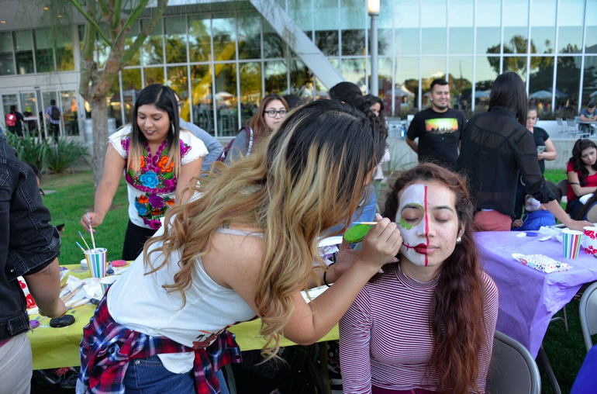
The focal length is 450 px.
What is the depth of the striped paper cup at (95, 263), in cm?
217.2
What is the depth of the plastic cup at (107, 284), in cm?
203.9
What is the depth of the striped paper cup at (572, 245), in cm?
240.0
